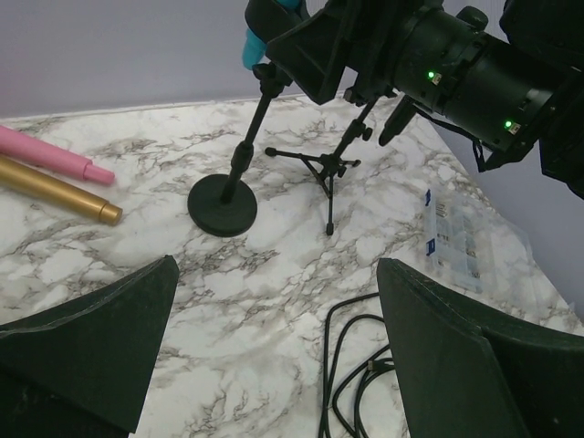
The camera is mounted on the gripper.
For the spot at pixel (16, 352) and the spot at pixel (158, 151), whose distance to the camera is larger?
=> the spot at pixel (158, 151)
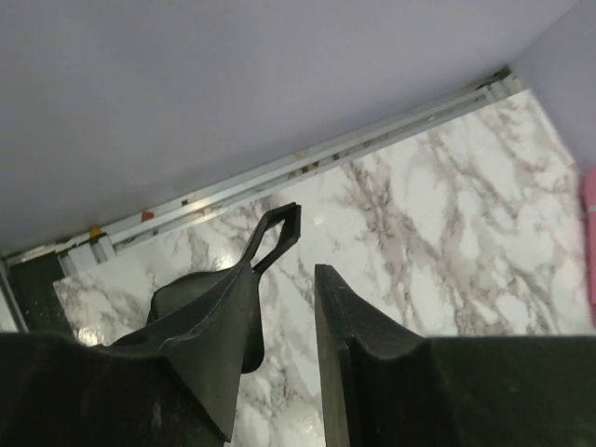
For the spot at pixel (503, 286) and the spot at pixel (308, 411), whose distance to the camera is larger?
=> the spot at pixel (503, 286)
